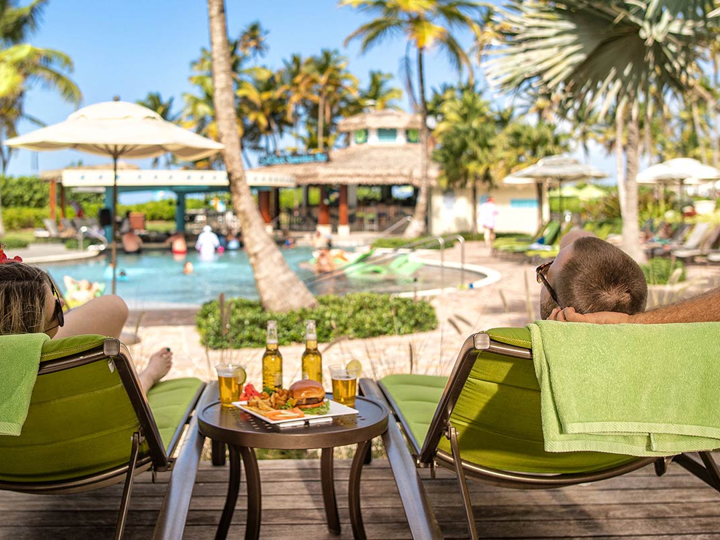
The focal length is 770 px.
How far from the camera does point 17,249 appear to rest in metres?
20.0

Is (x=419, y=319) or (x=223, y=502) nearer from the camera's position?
(x=223, y=502)

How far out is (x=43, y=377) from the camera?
1.68 meters

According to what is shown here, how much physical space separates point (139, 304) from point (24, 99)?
19.2 meters

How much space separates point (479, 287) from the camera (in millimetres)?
10975

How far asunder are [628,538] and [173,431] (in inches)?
56.3

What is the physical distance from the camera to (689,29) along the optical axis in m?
7.09

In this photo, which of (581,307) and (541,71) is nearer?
(581,307)

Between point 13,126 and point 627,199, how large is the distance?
22.4 metres

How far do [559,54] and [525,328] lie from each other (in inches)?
263

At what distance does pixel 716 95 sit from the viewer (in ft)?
109

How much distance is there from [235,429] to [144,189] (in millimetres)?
19060

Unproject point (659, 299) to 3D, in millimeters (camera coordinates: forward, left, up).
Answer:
(6035, -2261, -225)

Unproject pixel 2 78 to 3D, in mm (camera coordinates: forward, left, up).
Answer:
(23203, 11239, 6030)

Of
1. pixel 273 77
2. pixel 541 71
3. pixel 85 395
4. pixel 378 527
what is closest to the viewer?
pixel 85 395

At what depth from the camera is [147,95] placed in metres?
32.8

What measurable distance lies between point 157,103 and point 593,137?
2082 cm

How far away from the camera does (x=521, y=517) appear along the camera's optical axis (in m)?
2.58

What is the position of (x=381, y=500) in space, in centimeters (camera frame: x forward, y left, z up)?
(269, -7, -80)

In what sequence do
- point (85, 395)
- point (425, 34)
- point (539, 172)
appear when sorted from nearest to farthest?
point (85, 395) → point (539, 172) → point (425, 34)

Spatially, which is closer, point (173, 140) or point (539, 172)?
point (173, 140)

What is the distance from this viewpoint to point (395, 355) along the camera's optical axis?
6.07 m

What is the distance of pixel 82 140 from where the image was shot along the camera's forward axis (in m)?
6.32
